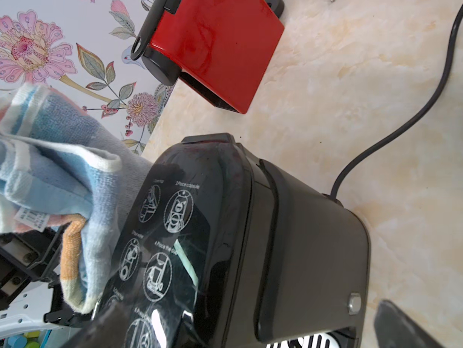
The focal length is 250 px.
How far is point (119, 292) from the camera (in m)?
0.149
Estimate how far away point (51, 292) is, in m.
0.396
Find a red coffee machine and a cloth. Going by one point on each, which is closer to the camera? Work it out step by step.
Red coffee machine: at (212, 30), depth: about 40.6 cm
Cloth: at (53, 165), depth: about 14.8 cm
Compare the depths: 14.8 < 40.6
Answer: cloth
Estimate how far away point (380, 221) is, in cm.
29.4
